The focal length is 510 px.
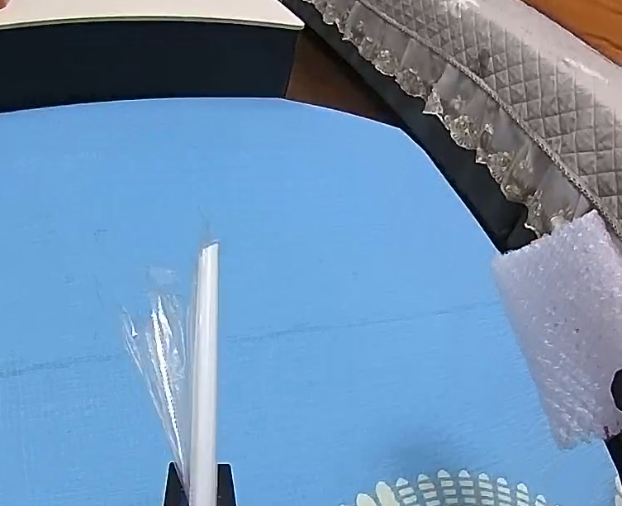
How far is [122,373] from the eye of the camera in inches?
10.40

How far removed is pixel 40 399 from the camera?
23.7 cm

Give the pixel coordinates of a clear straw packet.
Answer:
(197, 384)

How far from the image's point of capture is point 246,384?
0.282 metres

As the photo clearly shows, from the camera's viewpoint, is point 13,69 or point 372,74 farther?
point 372,74

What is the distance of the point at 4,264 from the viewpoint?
294 millimetres

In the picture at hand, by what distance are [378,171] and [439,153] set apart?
666 mm

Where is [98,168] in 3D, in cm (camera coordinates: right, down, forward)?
(-16.9, -7.4, 38.7)

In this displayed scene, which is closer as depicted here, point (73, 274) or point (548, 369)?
point (548, 369)

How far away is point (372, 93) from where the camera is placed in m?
1.454

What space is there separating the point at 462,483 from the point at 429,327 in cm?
11.8

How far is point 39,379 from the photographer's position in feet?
0.802

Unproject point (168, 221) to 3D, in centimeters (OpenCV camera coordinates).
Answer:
(-10.3, -2.4, 36.2)

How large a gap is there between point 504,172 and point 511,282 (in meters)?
0.791

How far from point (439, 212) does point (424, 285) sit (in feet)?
0.361

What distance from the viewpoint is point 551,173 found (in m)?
0.808

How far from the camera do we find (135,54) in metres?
0.439

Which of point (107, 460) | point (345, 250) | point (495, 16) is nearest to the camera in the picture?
point (107, 460)
